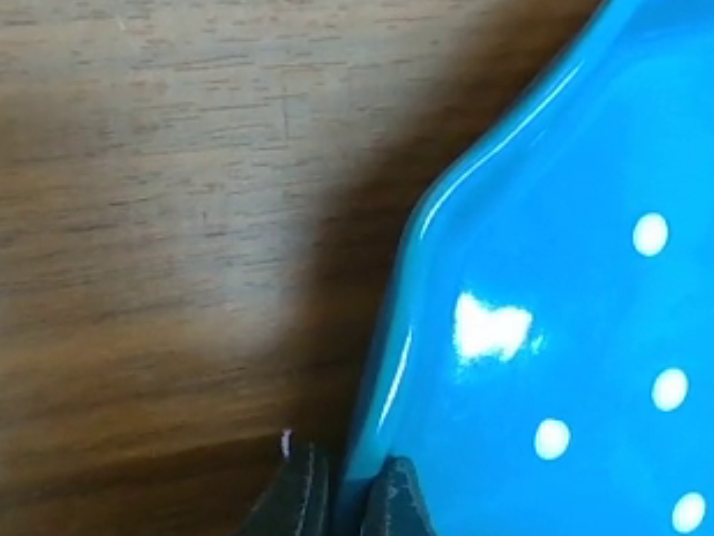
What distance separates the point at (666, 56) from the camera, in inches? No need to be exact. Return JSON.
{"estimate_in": 6}
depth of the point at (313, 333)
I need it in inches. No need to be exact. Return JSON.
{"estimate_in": 6}
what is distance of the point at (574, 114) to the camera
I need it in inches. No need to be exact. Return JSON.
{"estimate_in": 6}
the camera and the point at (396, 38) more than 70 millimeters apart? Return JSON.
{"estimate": true}
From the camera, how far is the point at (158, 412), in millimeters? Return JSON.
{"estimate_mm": 143}
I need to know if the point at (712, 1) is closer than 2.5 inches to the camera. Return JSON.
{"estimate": false}
